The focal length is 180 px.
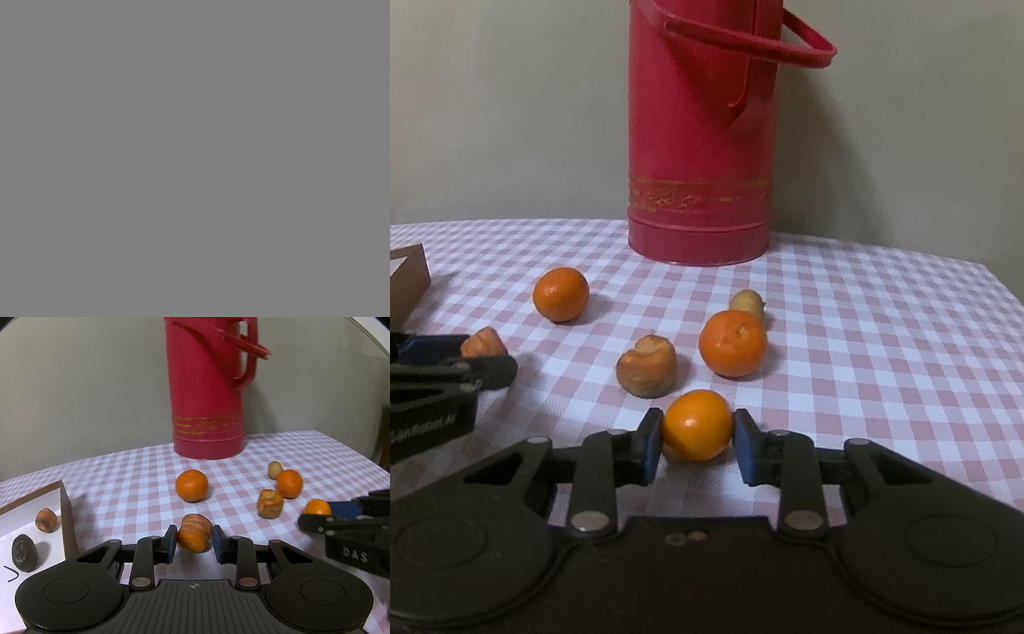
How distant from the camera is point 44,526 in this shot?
0.167 metres

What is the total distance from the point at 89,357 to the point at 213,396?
1.068 feet

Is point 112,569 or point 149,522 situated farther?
point 149,522

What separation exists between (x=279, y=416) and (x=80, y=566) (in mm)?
556

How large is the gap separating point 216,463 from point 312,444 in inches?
11.09

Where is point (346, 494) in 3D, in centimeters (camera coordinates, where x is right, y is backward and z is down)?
(23.8, -21.5, 1.5)

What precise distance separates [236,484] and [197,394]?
0.159m

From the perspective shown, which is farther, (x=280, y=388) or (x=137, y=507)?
(x=280, y=388)

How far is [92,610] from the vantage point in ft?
0.132

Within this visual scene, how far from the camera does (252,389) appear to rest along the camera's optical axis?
41.7cm

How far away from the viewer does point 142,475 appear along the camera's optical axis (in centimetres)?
29.7

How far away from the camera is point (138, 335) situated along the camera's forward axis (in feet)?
0.990

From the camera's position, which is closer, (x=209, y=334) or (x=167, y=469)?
(x=209, y=334)

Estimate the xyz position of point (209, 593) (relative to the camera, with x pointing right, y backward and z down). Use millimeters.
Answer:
(5, -55, 38)

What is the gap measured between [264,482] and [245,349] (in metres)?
0.200

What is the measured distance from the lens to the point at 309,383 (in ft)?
1.405

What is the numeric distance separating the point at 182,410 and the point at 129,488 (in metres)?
0.164

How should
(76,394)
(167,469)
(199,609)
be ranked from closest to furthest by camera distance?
(199,609) < (167,469) < (76,394)

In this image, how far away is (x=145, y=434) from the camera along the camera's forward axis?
1.426ft

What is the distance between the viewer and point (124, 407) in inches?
15.29

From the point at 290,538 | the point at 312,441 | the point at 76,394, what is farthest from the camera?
the point at 312,441

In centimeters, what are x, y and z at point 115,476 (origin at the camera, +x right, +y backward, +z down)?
(-14.1, -30.0, -1.5)

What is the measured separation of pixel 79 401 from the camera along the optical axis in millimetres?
350
